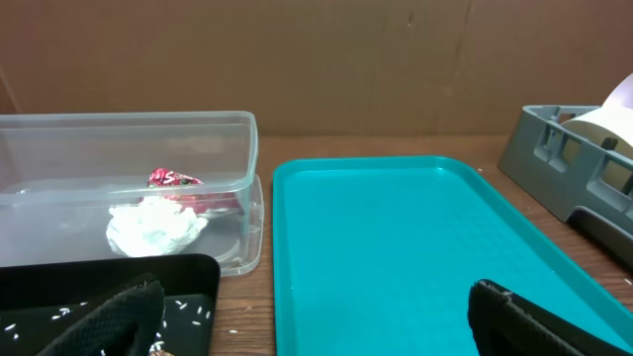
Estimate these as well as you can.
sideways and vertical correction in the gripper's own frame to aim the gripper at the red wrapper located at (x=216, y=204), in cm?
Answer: left by 8.6 centimetres / down by 6.8 centimetres
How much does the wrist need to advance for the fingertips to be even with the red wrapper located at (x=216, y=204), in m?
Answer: roughly 0.166 metres
